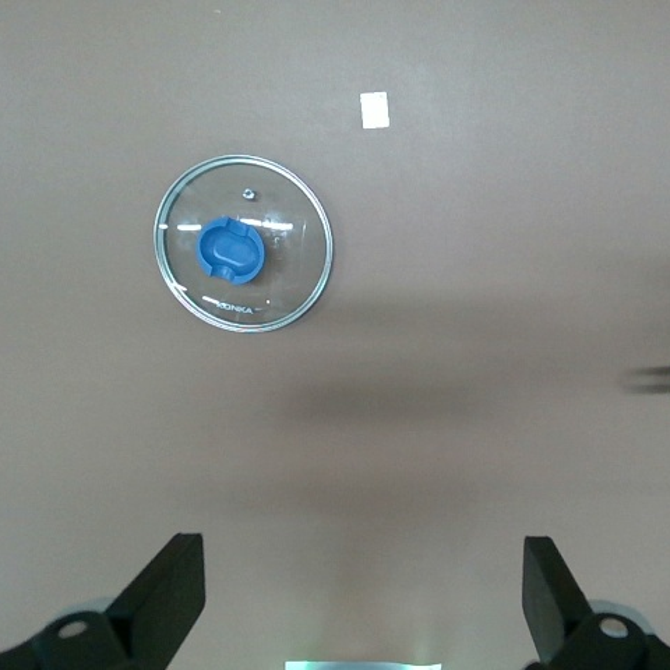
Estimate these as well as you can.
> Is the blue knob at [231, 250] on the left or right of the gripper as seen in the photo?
Left.
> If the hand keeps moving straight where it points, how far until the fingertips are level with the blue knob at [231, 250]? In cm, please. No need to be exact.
33 centimetres.
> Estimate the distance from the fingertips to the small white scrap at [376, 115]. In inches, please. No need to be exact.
17 inches.
